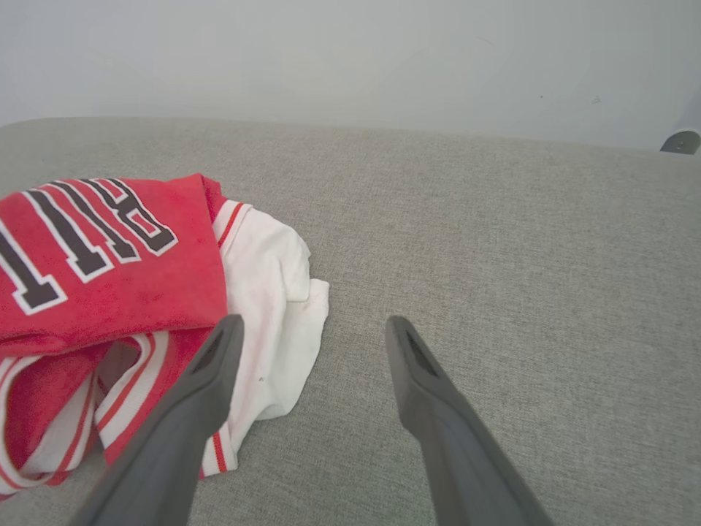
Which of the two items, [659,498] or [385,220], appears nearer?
[659,498]

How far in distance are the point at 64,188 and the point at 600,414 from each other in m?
0.260

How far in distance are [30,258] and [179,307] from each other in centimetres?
5.4

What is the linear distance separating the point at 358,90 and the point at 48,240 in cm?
49.1

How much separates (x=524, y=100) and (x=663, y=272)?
0.350 meters

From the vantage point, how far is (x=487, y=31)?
1.489 ft

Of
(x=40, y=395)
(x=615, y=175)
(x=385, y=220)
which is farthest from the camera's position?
(x=615, y=175)

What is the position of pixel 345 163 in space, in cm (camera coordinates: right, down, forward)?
(-0.6, -8.5, 31.7)

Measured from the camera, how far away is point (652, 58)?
0.439 meters

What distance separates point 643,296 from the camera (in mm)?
214

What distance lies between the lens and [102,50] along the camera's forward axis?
1.834 ft

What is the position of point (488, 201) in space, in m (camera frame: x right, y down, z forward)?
(0.097, -0.044, 0.272)

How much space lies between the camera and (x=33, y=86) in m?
0.638

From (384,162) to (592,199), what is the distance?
0.154m

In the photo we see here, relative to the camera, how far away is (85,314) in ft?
0.373

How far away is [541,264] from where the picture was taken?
0.755 ft

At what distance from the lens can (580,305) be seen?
0.690ft

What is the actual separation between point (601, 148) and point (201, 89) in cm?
54.7

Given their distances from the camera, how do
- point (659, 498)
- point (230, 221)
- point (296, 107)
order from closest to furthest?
point (659, 498)
point (230, 221)
point (296, 107)

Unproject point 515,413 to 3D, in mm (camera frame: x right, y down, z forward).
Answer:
(77, 71, 172)

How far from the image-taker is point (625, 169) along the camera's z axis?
1.009 ft

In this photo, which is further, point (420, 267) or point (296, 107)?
point (296, 107)

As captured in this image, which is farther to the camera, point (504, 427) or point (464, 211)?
point (464, 211)
